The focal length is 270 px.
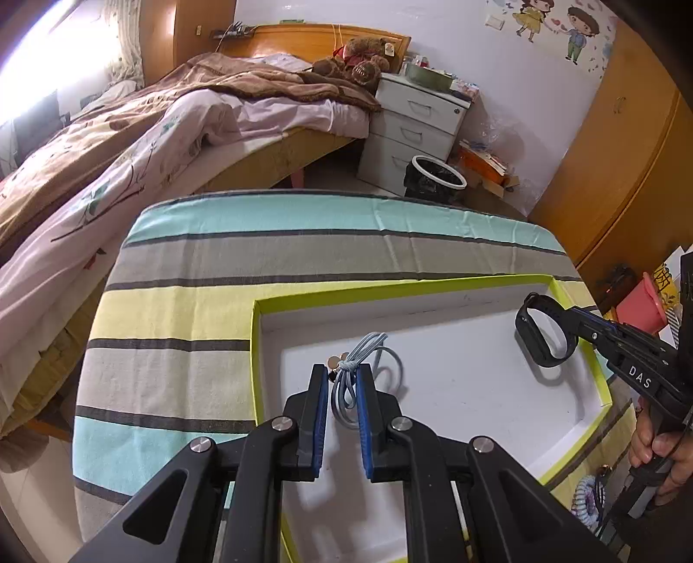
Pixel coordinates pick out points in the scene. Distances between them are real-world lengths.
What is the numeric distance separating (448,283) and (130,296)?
23.9 centimetres

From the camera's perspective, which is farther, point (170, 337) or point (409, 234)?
point (409, 234)

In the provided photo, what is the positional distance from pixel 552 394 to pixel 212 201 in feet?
1.187

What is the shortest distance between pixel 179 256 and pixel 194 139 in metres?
0.423

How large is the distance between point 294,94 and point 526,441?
3.332 feet

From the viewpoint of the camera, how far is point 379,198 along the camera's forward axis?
0.265 m

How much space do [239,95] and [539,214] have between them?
153.4 cm

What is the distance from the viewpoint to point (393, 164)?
3.666 feet

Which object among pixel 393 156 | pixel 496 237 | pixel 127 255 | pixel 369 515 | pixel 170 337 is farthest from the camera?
pixel 393 156

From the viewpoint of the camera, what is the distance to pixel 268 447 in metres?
0.062

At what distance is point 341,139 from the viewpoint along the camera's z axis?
0.926 m

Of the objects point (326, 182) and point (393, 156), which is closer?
point (393, 156)

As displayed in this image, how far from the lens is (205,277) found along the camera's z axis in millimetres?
179

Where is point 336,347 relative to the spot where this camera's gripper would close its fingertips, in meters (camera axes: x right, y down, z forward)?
(-0.004, -0.007, 0.035)

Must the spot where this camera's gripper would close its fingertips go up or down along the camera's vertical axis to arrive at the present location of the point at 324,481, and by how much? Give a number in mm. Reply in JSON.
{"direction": "down", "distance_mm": 60}

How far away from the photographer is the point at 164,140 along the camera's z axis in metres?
0.336

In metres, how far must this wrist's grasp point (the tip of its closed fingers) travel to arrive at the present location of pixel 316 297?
0.047

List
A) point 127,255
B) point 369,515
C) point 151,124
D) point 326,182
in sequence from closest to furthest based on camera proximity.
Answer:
point 369,515, point 127,255, point 151,124, point 326,182

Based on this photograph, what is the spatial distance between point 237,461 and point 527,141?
169.8cm

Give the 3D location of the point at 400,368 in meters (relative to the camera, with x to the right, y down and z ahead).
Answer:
(0.036, 0.042, 0.164)

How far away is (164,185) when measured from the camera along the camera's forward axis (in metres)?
0.397

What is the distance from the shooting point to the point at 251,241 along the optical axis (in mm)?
206

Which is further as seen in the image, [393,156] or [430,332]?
[393,156]

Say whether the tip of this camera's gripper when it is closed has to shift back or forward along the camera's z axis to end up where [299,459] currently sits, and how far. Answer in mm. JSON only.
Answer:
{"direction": "back", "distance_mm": 68}

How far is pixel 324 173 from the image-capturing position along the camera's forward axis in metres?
1.225

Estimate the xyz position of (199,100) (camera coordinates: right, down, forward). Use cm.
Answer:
(-30.8, -43.5, 38.3)

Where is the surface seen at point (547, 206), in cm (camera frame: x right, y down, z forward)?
(110.6, -52.3, 105.8)
